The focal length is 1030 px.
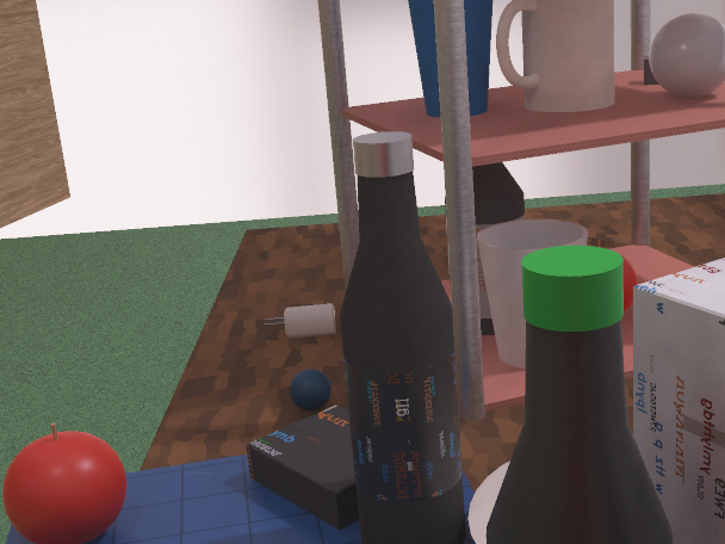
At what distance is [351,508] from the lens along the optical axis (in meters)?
0.602

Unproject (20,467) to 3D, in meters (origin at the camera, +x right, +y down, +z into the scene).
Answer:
(-0.193, 0.110, 0.589)

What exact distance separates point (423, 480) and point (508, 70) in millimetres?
373

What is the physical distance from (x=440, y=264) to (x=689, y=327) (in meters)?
0.737

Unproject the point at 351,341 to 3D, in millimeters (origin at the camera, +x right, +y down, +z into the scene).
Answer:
(-6, 36, 532)

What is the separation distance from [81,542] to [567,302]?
0.403 metres

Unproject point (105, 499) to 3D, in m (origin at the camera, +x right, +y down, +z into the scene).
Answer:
(-0.146, 0.130, 0.592)

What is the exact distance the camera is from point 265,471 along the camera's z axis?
0.650 metres

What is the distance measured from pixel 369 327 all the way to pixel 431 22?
359mm

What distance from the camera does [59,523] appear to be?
0.580m

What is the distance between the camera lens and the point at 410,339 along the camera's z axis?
51.8 centimetres

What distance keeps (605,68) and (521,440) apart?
54.4cm

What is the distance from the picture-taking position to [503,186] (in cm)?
82.3

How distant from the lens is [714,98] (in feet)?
2.662

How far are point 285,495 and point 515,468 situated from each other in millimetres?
339

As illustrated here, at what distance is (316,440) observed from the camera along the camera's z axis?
25.78 inches

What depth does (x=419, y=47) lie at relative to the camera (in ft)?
2.684

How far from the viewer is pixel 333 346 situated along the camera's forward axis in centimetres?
87.3
